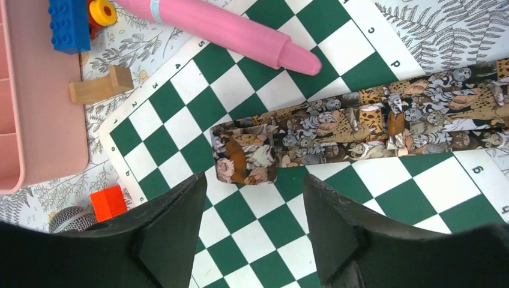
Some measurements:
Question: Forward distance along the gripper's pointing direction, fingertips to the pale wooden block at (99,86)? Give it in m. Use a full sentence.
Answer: Depth-wise, along the approach, the pale wooden block at (99,86) lies in front of the fingers by 0.176 meters.

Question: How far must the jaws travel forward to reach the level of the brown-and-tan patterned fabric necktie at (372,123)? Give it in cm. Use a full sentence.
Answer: The fingertips would draw even with the brown-and-tan patterned fabric necktie at (372,123) after a forward move of 7.4 centimeters.

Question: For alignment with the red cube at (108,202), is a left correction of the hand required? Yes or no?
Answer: Yes

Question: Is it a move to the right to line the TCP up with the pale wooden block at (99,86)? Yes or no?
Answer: No

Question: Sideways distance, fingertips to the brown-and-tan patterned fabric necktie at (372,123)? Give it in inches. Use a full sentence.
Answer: Seen from the wrist camera, the brown-and-tan patterned fabric necktie at (372,123) is offset from the fingertips by 4.0 inches right.

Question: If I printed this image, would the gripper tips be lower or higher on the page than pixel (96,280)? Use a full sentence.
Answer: The gripper tips are higher in the image.

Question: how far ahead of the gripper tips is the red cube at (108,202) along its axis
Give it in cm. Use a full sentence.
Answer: The red cube at (108,202) lies ahead of the gripper tips, along the gripper axis, by 6.4 centimeters.

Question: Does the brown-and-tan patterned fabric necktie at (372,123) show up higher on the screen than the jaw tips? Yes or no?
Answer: Yes.

